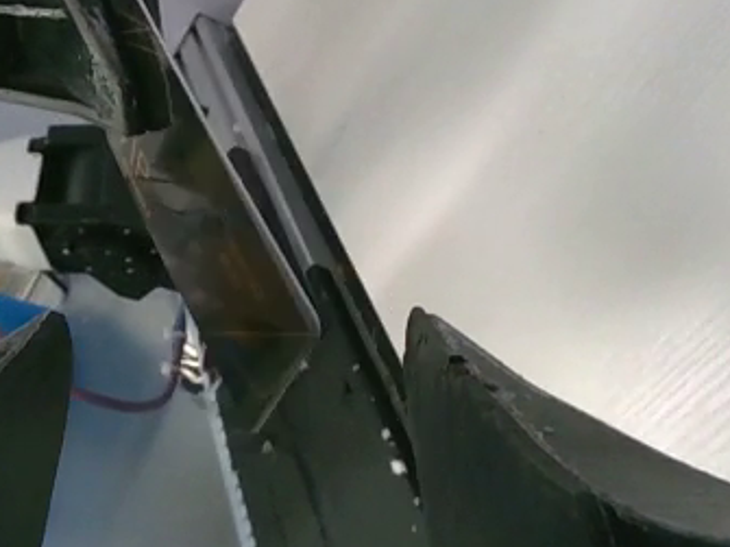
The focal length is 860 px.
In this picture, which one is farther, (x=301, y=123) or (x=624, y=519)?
(x=301, y=123)

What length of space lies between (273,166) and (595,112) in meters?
0.257

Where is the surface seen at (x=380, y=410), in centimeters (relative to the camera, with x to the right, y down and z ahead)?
(0.6, 6.7, 42.8)

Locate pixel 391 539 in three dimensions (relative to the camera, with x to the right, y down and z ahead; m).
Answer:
(0.011, 0.120, 0.399)

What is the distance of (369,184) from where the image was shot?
1.599 feet

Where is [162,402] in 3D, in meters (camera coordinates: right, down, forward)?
(-0.145, 0.092, 0.606)

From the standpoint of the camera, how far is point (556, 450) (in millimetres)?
93

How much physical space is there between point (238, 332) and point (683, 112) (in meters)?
0.232

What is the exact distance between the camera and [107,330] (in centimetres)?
73.1

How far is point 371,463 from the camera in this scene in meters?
0.422

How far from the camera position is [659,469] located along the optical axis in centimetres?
8.9

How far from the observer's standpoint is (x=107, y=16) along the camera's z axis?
176 millimetres

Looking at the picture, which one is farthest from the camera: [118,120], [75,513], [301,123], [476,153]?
[75,513]

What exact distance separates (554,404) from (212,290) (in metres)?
0.087

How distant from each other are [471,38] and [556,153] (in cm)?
10.0

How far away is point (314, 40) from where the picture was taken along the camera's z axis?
58.0 centimetres

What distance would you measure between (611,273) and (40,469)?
0.873 feet

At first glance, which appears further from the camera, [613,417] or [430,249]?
[430,249]

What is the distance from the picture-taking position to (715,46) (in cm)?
33.3

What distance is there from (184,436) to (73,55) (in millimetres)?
416

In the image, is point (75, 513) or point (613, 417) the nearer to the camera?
point (613, 417)

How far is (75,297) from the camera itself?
2.693 ft

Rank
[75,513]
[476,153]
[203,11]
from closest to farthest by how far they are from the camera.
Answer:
[476,153]
[75,513]
[203,11]
